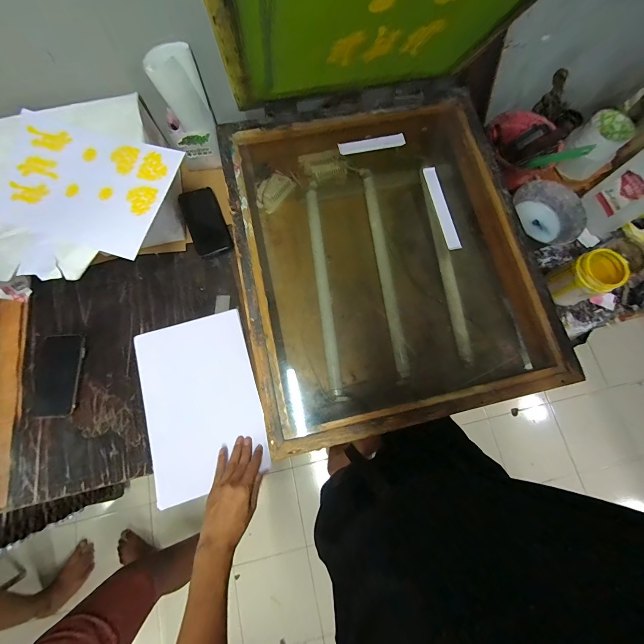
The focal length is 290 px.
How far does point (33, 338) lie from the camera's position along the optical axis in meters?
0.60

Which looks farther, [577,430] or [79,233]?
[577,430]

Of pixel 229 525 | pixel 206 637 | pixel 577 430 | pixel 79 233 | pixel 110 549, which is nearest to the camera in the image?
pixel 206 637

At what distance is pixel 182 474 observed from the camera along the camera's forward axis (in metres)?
0.56

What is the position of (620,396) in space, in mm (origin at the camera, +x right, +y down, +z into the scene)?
(1374, 341, 1349)

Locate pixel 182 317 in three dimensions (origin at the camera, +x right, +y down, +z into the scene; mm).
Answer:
(-297, -9, 622)

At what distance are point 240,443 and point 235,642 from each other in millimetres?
1062

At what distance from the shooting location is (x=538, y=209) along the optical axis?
2.183ft

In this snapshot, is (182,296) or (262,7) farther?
(182,296)

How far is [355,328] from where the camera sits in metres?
0.61

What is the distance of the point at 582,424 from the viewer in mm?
1378

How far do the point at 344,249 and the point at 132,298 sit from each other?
473 millimetres

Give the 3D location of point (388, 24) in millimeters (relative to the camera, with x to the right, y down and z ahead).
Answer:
(84, -377, 371)

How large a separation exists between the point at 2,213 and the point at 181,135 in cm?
35.5

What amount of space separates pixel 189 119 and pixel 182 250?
0.26 m

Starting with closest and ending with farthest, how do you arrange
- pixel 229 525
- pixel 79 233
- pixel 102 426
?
pixel 229 525
pixel 79 233
pixel 102 426

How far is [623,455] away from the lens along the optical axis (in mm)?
1309

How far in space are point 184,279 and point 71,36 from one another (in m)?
0.46

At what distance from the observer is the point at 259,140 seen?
22.00 inches

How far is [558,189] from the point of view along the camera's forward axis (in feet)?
2.10

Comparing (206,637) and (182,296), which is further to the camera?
(182,296)

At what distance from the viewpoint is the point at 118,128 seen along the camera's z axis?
0.55 meters
